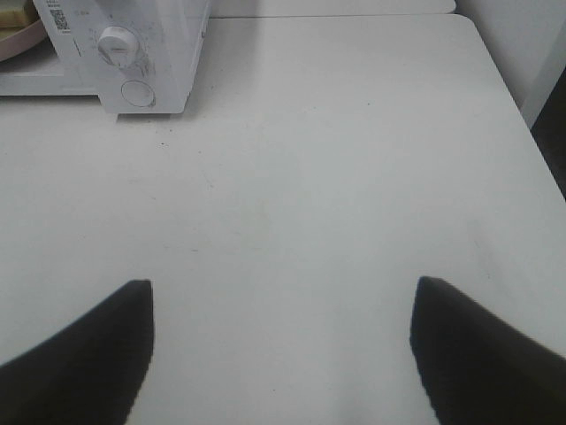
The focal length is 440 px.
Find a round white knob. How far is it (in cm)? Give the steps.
Location: (118, 44)
Edges: (109, 64), (127, 29)
Size in pixels = sqrt((127 - 109)^2 + (64 - 29)^2) = 39 px
Physical size ≈ 3.9 cm
Distance = focal length * physical size / size in pixels = 440 * 3.9 / 39 = 44.0 cm
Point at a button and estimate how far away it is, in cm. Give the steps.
Location: (138, 93)
Edges: (122, 93), (154, 93)
Size in pixels = 154 - 122 = 32 px
Physical size ≈ 3.6 cm
Distance = focal length * physical size / size in pixels = 440 * 3.6 / 32 = 49.5 cm
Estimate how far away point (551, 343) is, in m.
0.35
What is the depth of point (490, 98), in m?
0.55
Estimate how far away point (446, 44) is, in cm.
63.1
